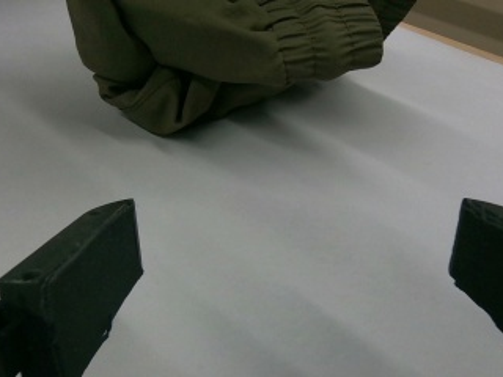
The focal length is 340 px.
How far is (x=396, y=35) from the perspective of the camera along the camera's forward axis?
1.153 ft

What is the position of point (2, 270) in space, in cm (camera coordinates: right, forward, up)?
(-8.9, 12.5, -3.0)

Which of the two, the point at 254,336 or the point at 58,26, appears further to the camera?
the point at 58,26

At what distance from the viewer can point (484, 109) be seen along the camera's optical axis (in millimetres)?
259

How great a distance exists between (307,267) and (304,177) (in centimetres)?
5.5

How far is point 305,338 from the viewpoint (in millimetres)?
119

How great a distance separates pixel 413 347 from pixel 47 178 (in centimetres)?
16.8

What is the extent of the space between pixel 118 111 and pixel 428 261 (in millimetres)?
180

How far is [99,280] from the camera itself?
69 millimetres

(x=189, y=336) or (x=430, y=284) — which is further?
(x=430, y=284)

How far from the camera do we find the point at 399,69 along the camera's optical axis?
0.291m

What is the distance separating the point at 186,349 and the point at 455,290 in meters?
0.111

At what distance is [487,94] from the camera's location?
0.909ft

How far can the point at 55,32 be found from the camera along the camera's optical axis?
10.24 inches

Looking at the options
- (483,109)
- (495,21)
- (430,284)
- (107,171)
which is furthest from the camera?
(495,21)

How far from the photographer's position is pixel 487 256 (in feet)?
0.247

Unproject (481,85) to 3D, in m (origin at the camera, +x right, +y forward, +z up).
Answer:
(0.201, 0.289, 0.090)

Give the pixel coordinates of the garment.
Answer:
[223, 47]
